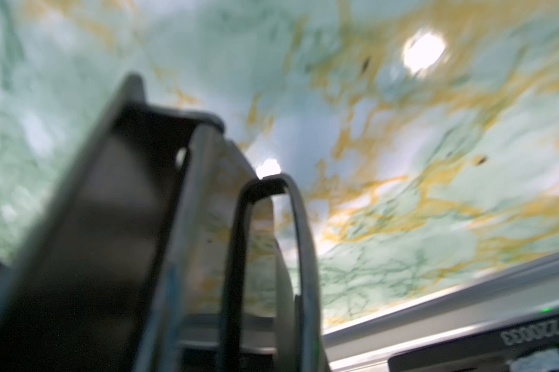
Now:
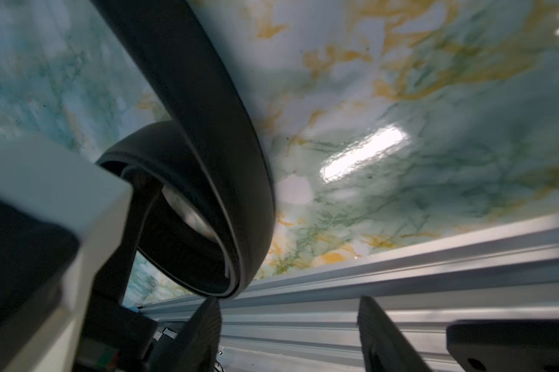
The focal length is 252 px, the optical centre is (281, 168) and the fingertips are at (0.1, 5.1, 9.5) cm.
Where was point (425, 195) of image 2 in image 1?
[365, 290]
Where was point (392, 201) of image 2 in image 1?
[342, 296]
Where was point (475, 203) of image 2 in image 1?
[398, 290]
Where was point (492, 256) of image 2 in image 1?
[407, 315]
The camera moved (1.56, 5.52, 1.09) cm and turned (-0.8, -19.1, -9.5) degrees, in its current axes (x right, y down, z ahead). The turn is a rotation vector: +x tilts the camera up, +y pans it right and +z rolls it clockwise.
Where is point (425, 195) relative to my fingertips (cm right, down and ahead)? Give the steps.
Same point in image 1: (365, 290)
Lens distortion: small
With the camera's turn undone = (365, 290) rotated by (0.8, 19.1, 9.5) degrees = (446, 329)
Shift in y = 329 - 195 = 134 px
Pixels from centre = 329 - 168 = 161 px
Depth = (focal length × move down - pixels from centre × move ahead) / shift = (252 × 5.52 - 161 × 1.09) / 134 = (1391.04 - 175.49) / 134 = 1215.55 / 134 = 9.1 cm
Right of the camera = (x - centre x) × depth / focal length = (425 - 281) × 9.1 / 252 = 5.2 cm
Down from the camera = (y - centre y) × depth / focal length = (195 - 168) × 9.1 / 252 = 1.0 cm
Offset = (right, down, depth) - fingertips = (5.2, 1.0, 9.1) - (0.1, 5.1, 9.5) = (5.1, -4.1, -0.4) cm
Would the fingertips close on that exact spot? no
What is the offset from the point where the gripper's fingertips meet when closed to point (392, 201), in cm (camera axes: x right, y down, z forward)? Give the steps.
Same point in image 1: (342, 296)
Lens distortion: small
With the camera's turn undone = (342, 296) rotated by (0.8, 19.1, 9.5) degrees = (415, 325)
Shift in y = 325 - 201 = 124 px
Pixels from centre = 325 - 168 = 157 px
Depth = (focal length × move down - pixels from centre × move ahead) / shift = (252 × 5.52 - 157 × 1.09) / 124 = (1391.04 - 171.13) / 124 = 1219.91 / 124 = 9.8 cm
Right of the camera = (x - centre x) × depth / focal length = (392 - 281) × 9.8 / 252 = 4.3 cm
Down from the camera = (y - centre y) × depth / focal length = (201 - 168) × 9.8 / 252 = 1.3 cm
Offset = (right, down, depth) - fingertips = (4.3, 1.3, 9.8) - (0.1, 5.1, 9.5) = (4.2, -3.8, 0.3) cm
Would the fingertips close on that exact spot? no
